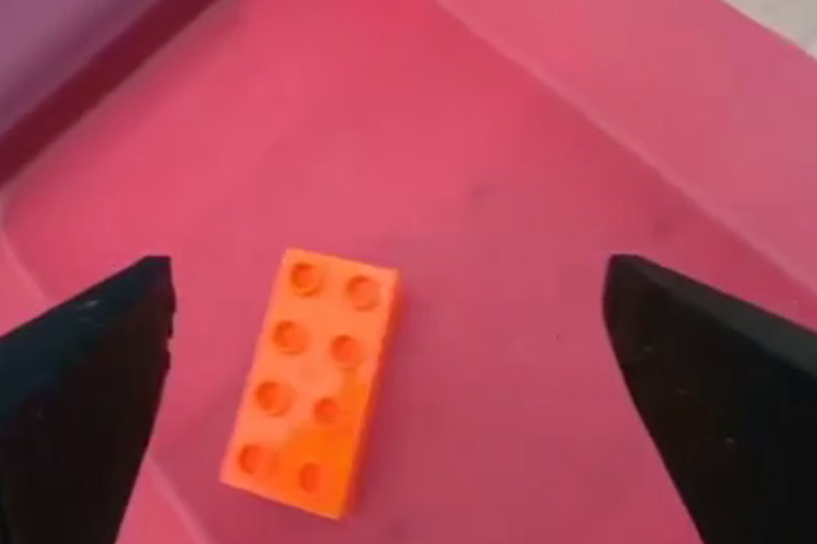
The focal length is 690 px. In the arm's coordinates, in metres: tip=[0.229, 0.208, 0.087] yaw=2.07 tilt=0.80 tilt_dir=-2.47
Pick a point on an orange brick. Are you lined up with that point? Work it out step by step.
Orange brick: at (310, 378)
Going straight down, the gripper lands at: (423, 389)
Gap right in the picture ≈ -0.028 m
Gap up in the picture ≈ 0.001 m
Picture right, in the arm's axes = (cos(yaw), sin(yaw)) = (cos(2.07), sin(2.07)) = (-0.479, 0.878)
Picture up, in the arm's axes = (-sin(yaw), cos(yaw)) = (-0.878, -0.479)
Move = gap right × picture right + gap up × picture up = -0.028 × (-0.479, 0.878) + 0.001 × (-0.878, -0.479) = (0.013, -0.025) m
New position = tip + move = (0.229, 0.208) + (0.013, -0.025) = (0.242, 0.183) m
Length of the move = √(0.013² + (-0.025)²) = 0.028 m
Lined up (within 0.02 m)? 0.028 ≥ 0.02, so no
